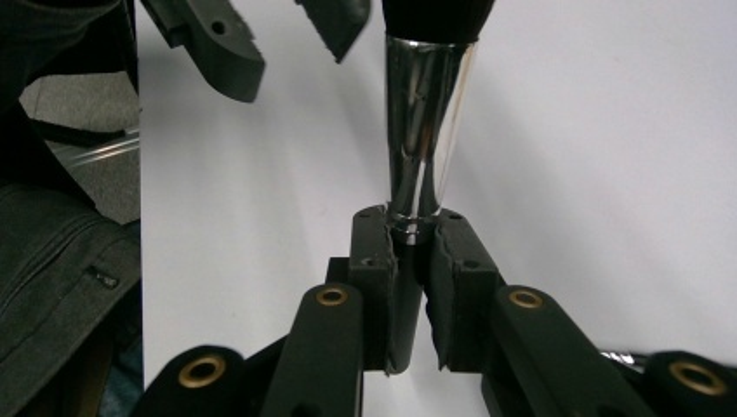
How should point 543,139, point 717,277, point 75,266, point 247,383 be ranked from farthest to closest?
point 75,266 → point 543,139 → point 717,277 → point 247,383

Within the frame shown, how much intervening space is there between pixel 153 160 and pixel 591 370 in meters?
0.260

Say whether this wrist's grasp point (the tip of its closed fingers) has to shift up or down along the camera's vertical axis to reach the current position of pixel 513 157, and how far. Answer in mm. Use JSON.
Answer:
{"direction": "up", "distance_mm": 35}

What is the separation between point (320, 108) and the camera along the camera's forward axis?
9.74 inches

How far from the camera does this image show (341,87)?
0.254 metres

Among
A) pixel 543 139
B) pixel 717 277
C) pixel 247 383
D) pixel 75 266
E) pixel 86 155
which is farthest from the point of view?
pixel 86 155

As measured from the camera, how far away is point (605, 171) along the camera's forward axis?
20.1 centimetres

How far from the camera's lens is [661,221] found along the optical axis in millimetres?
184

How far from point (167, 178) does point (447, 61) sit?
21.7 cm

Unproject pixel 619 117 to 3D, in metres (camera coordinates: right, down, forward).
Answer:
(0.146, -0.053, 0.217)

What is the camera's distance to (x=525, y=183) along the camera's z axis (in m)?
0.203

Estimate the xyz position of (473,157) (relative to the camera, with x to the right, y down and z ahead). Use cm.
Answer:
(6.0, -2.9, 21.5)

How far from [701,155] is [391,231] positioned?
8.04 inches

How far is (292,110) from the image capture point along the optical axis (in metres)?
0.250

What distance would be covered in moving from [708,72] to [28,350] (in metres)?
0.442

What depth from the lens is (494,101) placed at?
0.767ft

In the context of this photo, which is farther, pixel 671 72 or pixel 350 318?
pixel 671 72

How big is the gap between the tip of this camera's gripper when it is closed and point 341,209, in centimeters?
9.9

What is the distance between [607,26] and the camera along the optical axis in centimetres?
25.5

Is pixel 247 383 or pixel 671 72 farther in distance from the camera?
pixel 671 72

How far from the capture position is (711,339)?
0.157m

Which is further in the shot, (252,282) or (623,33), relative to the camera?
(623,33)

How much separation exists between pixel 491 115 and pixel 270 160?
0.137 m

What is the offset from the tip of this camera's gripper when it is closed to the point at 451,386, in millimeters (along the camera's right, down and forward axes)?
(26, 69, 47)

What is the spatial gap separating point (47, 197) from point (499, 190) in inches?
12.56

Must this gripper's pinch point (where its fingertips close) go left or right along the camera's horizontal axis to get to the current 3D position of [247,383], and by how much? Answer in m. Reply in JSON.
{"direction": "left", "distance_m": 0.027}

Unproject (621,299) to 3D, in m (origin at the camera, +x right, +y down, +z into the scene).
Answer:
(0.114, 0.041, 0.168)
